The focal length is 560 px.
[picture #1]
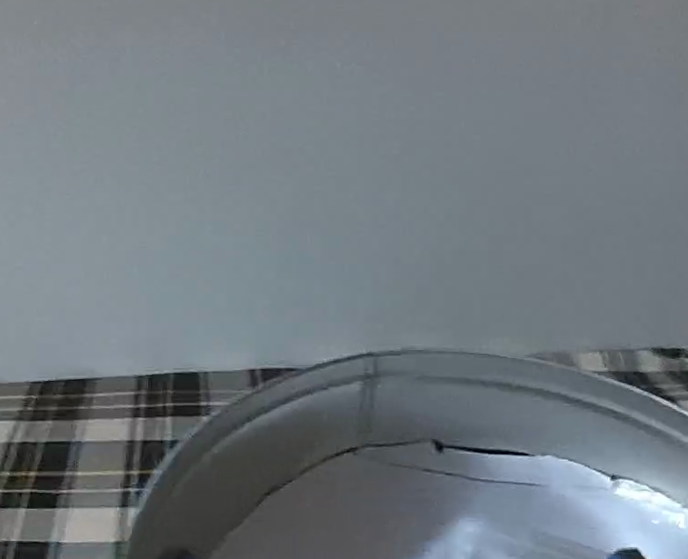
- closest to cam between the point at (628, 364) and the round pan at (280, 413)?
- The round pan at (280, 413)
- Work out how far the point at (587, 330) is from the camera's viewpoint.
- 16.0 inches
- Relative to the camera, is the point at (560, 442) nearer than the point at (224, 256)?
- Yep
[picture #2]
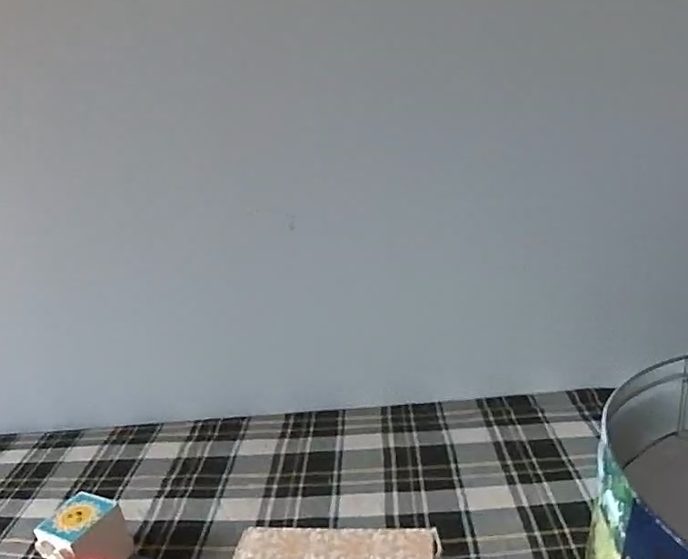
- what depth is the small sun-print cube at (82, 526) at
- 8.9 inches
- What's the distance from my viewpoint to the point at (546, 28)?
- 13.5 inches
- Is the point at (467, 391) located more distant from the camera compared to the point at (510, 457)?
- Yep
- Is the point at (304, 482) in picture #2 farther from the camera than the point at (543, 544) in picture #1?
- Yep
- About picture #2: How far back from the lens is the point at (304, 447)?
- 13.6 inches
